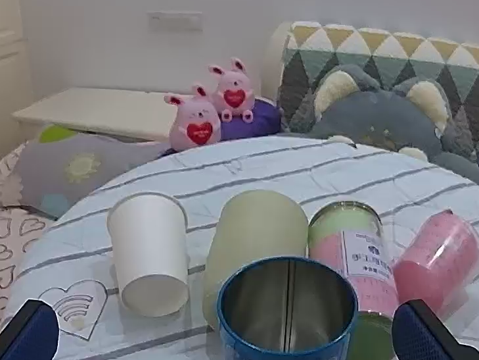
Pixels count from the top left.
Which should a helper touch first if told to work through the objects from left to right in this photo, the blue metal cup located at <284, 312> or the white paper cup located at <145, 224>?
the white paper cup
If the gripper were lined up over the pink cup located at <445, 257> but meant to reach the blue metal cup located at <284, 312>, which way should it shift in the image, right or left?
left
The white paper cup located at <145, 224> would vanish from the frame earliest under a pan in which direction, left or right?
right
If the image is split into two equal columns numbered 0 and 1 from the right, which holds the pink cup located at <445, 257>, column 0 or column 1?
column 0
